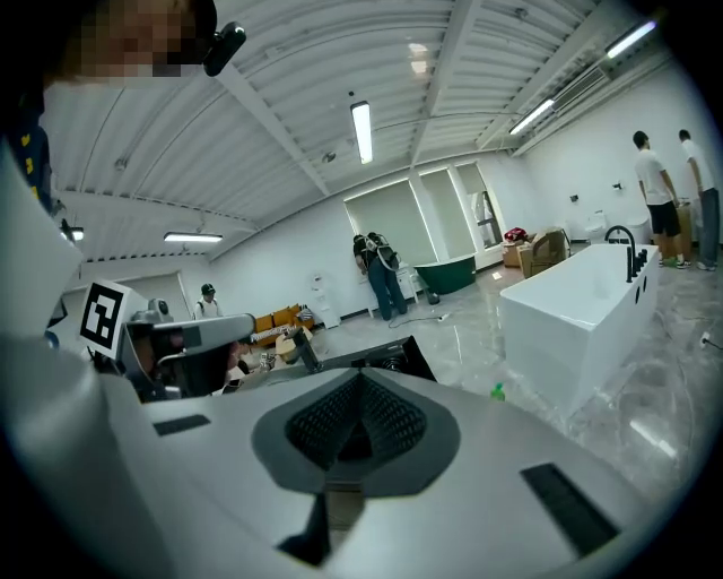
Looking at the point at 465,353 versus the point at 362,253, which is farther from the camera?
the point at 362,253

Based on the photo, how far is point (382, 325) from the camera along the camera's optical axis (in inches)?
111.58

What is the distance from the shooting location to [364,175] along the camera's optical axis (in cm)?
318.8

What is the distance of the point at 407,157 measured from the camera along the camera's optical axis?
3.058 meters

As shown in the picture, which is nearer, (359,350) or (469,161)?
(359,350)

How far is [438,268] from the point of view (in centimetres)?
295.3

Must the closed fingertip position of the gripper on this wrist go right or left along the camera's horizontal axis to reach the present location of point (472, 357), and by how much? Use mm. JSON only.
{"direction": "right", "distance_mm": 1000}

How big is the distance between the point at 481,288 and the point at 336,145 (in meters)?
3.360

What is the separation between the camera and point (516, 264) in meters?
2.744

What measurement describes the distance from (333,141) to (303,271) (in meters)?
2.663

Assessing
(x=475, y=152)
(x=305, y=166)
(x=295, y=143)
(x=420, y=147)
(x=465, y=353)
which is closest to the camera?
(x=465, y=353)

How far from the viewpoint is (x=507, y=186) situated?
10.196 feet

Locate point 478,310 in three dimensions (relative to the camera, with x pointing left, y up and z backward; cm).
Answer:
(-158.3, -34.0, -204.1)

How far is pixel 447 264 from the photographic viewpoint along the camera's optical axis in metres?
2.943

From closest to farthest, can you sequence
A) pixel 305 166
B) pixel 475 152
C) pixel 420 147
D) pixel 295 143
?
pixel 295 143
pixel 305 166
pixel 420 147
pixel 475 152

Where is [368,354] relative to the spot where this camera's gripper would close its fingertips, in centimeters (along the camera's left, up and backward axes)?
(-2.8, -15.5, -38.5)

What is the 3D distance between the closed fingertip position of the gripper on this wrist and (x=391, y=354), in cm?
38.9

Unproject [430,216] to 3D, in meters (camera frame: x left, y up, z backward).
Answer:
(-1.558, 1.548, -3.535)

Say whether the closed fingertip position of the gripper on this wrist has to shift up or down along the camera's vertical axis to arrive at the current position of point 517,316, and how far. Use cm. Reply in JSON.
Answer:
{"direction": "down", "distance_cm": 14.8}

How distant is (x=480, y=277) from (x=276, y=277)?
15.261 ft

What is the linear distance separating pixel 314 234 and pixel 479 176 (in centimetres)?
428.2

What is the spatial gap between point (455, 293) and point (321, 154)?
3302 millimetres

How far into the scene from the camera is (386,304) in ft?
9.459

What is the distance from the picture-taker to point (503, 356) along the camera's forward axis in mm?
1138

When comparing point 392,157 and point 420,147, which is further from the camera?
point 392,157

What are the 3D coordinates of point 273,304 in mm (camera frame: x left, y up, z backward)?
(2177, -482, -3950)

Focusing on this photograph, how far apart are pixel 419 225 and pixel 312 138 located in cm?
272.9
